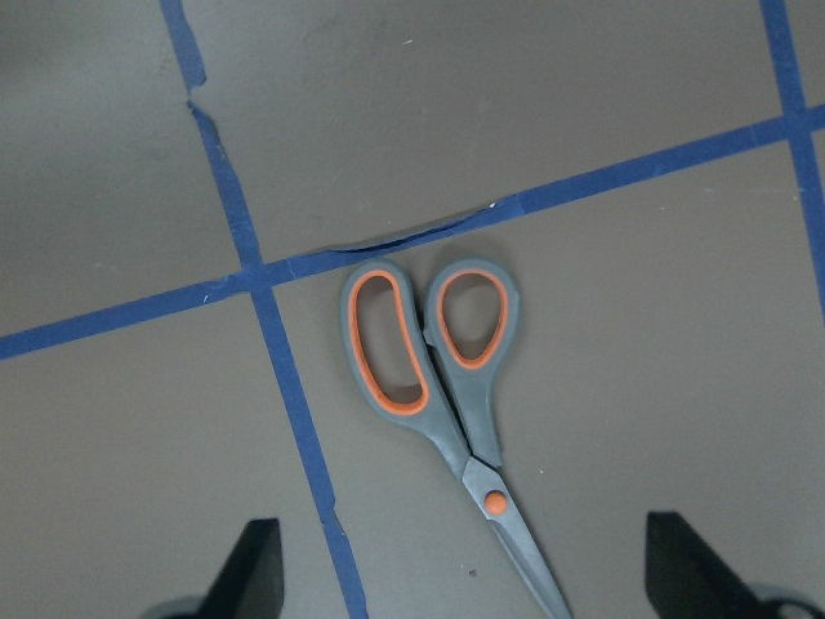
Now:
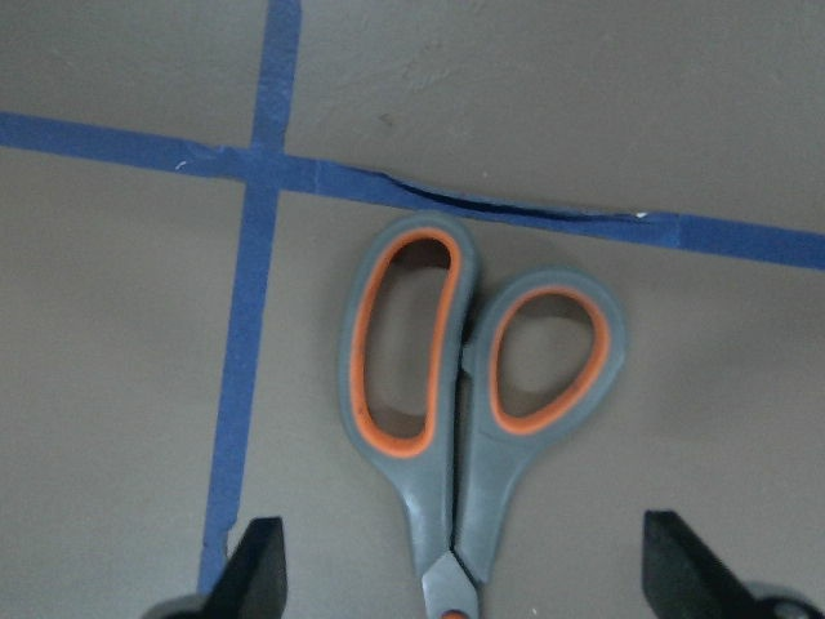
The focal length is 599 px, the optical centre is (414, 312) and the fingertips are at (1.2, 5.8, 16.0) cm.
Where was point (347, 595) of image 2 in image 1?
[424, 513]
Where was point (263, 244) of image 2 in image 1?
[276, 323]
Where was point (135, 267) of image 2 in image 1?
[205, 372]
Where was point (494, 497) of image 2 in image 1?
[481, 411]
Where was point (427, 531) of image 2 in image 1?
[451, 450]
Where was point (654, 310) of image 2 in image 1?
[524, 259]
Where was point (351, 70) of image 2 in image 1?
[282, 197]
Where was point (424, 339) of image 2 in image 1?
[397, 337]
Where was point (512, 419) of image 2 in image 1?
[472, 361]
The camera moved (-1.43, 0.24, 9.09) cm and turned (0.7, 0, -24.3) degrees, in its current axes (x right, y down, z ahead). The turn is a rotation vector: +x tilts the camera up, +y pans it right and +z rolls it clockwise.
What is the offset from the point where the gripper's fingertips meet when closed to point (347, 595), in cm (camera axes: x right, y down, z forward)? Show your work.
In image 1: (424, 513)
Lens distortion: small
Without the rotation = (424, 513) rotated by (-0.7, 0, 24.3) degrees = (339, 507)
Parallax in y = 507 − 595 = -88 px
Pixels from centre = 507 − 312 = 195 px
Depth = (focal length × move down − pixels from centre × move ahead) ÷ parallax = (599 × 0.24 − 195 × 9.09) ÷ (-88) = (143.76 − 1772.55) ÷ (-88) = -1628.79 ÷ (-88) = 18.5 cm
Right of the camera = (x − centre x) × depth ÷ focal length = (347 − 414) × 18.5 ÷ 599 = -2.1 cm
Down from the camera = (y − centre y) × depth ÷ focal length = (595 − 312) × 18.5 ÷ 599 = 8.7 cm
Offset = (right, down, depth) − fingertips = (-2.1, 8.7, 18.5) − (1.2, 5.8, 16.0) = (-3.3, 2.9, 2.5) cm
Would closing now pinch that exact spot? no
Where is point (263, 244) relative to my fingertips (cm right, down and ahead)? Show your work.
In image 1: (276, 323)
Lens distortion: small
Without the rotation = (276, 323) rotated by (-0.7, 0, 24.3) degrees = (282, 272)
Parallax in y = 272 − 244 = 28 px
Pixels from centre = 272 − 312 = -40 px
Depth = (focal length × move down − pixels from centre × move ahead) ÷ parallax = (599 × 0.24 − (-40) × 9.09) ÷ 28 = (143.76 − (-363.6)) ÷ 28 = 507.36 ÷ 28 = 18.1 cm
Right of the camera = (x − centre x) × depth ÷ focal length = (263 − 414) × 18.1 ÷ 599 = -4.6 cm
Down from the camera = (y − centre y) × depth ÷ focal length = (244 − 312) × 18.1 ÷ 599 = -2.1 cm
Offset = (right, down, depth) − fingertips = (-4.6, -2.1, 18.1) − (1.2, 5.8, 16.0) = (-5.8, -7.9, 2.1) cm
Would closing now pinch that exact spot? no
